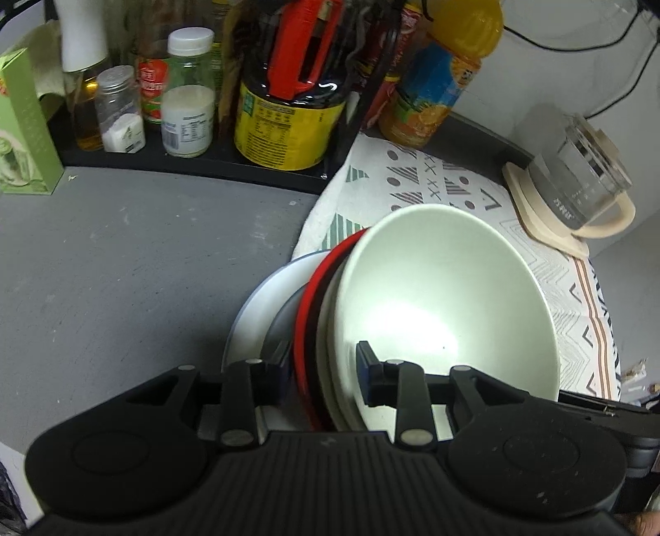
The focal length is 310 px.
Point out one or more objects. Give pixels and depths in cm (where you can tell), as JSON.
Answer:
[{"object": "green box", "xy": [21, 136]}, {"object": "white bowl", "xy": [446, 297], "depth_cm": 19.8}, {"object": "pale plate", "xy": [264, 297], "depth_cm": 21.4}, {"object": "glass kettle", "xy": [578, 186]}, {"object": "orange juice bottle", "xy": [433, 91], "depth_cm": 32.3}]

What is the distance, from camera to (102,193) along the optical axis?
9.90 inches

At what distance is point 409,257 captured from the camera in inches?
7.12

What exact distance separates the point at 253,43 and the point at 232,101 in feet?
0.249

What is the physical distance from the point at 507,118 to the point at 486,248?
44.4cm

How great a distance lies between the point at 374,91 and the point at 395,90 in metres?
0.191

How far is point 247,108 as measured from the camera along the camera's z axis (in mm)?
240

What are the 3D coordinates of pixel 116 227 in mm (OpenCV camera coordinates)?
(-202, -47, 243)

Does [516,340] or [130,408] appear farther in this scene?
[516,340]

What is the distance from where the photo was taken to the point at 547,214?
40.4 cm

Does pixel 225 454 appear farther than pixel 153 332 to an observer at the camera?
No

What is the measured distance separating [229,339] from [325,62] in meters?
0.233

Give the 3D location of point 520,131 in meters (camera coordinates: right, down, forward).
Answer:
(0.375, -0.278, 0.458)

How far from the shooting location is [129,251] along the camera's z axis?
0.239 meters

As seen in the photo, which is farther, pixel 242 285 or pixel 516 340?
pixel 242 285

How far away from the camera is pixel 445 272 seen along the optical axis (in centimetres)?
19.0

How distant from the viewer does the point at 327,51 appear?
0.204m

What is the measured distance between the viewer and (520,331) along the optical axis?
0.563ft
